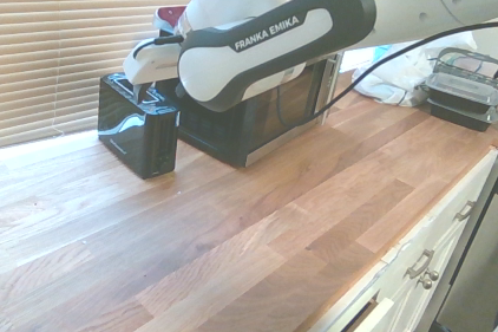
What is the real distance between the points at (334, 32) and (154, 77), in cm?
35.4
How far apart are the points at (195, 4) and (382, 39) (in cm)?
29.0
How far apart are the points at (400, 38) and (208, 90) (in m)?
0.213
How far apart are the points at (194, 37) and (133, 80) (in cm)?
18.6
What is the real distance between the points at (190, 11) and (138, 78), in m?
0.129
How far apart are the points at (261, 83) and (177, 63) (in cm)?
19.4
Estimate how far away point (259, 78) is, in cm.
50.4
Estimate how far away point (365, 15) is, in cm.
42.0
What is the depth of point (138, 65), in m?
0.675
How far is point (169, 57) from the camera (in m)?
0.678
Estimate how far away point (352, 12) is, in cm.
42.2
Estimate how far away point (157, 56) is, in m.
0.663
